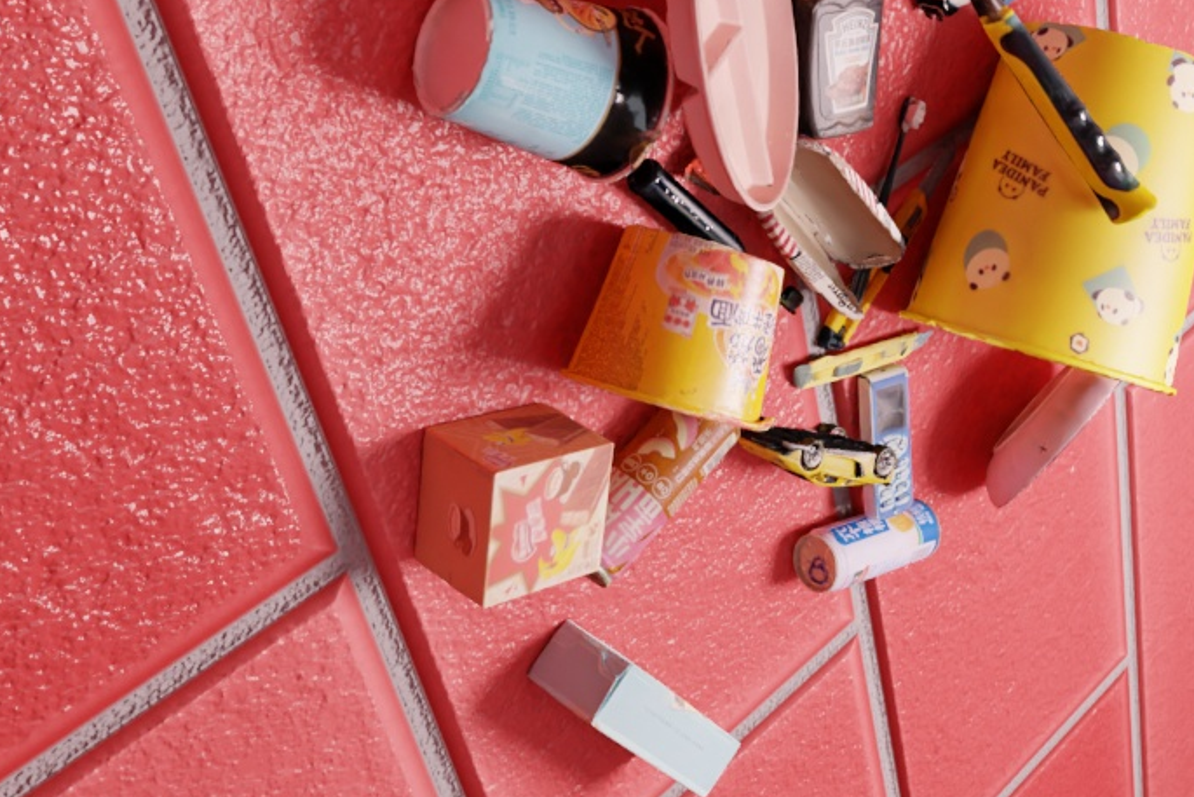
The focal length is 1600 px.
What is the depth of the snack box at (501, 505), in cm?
101.8
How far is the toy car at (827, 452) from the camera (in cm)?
124.4
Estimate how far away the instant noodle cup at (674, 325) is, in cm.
105.5
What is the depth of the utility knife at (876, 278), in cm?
128.4
